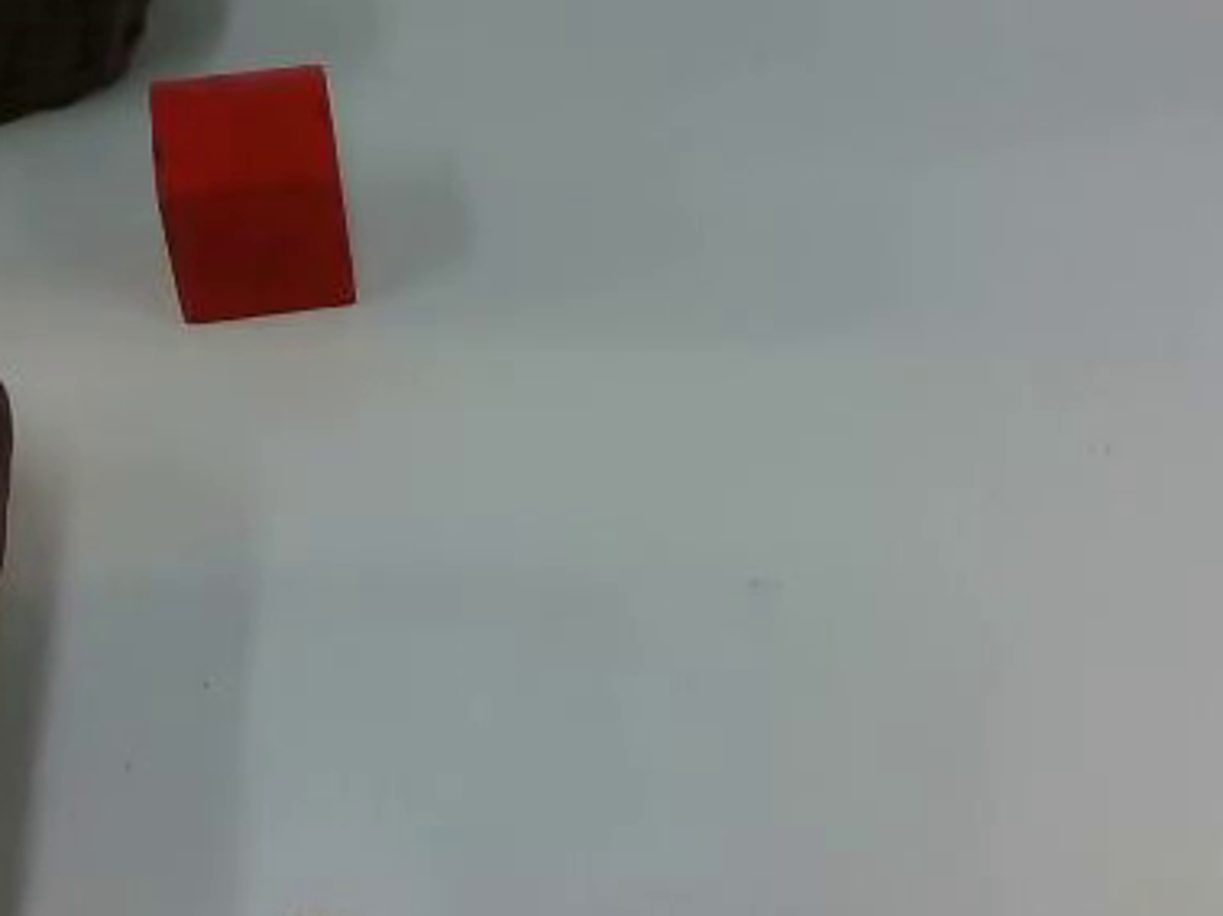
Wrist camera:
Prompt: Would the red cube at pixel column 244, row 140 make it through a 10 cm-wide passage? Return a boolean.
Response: true

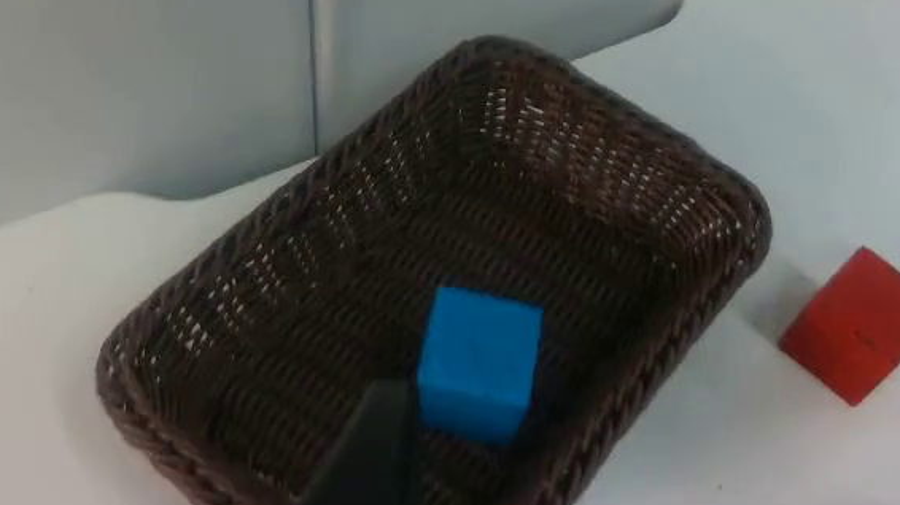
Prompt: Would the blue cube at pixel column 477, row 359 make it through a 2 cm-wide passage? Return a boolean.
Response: false

